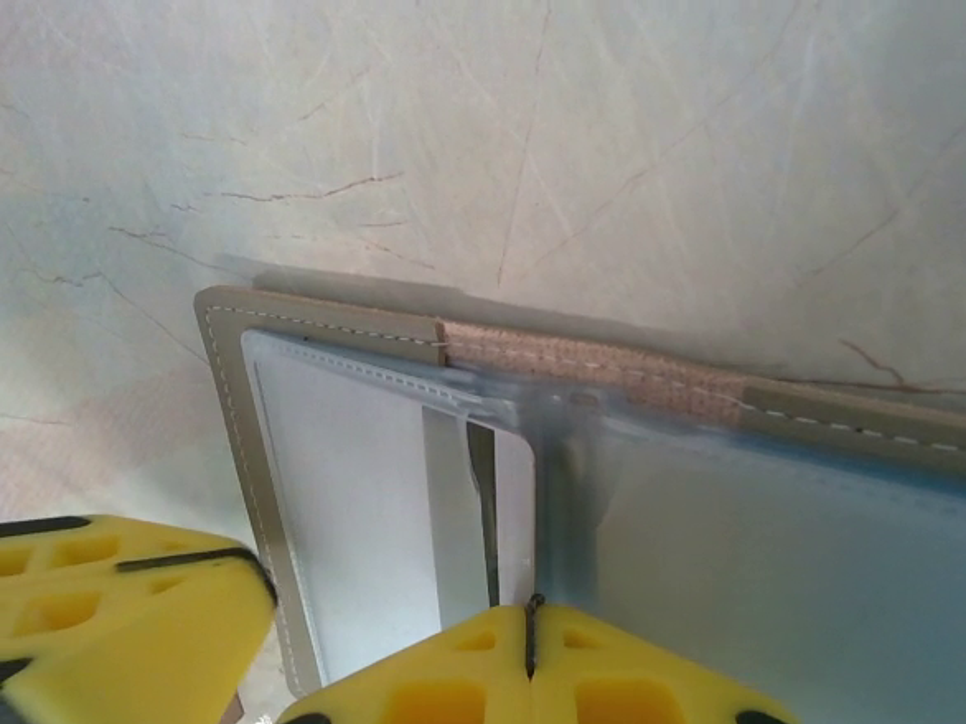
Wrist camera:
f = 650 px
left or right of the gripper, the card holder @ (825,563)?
right

